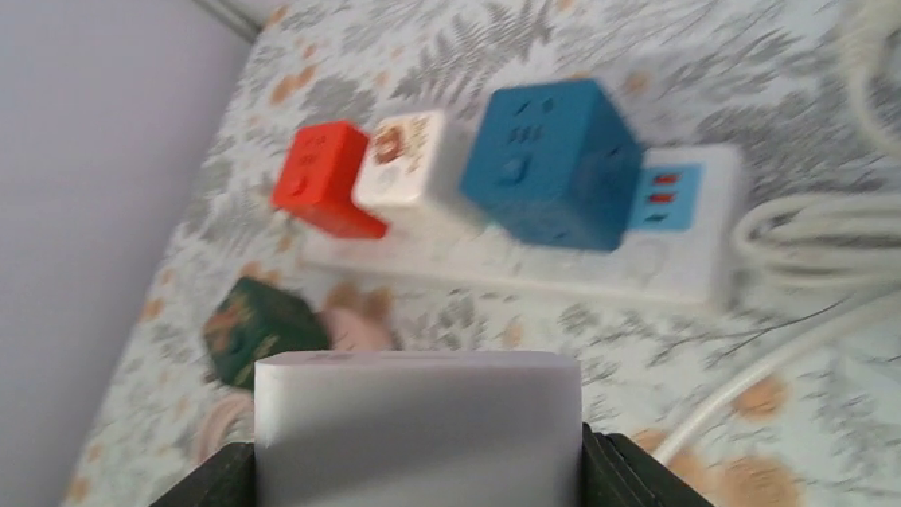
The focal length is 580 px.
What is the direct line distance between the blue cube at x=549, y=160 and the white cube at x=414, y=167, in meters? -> ~0.082 m
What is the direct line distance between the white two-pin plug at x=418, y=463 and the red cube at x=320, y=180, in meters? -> ~0.293 m
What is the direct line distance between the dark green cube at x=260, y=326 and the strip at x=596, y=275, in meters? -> ~0.196 m
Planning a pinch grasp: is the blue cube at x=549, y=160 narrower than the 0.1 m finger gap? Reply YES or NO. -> YES
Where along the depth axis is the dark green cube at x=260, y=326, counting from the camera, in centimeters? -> It's 34.8 cm away.
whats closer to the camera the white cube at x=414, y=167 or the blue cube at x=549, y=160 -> The blue cube is the nearer one.
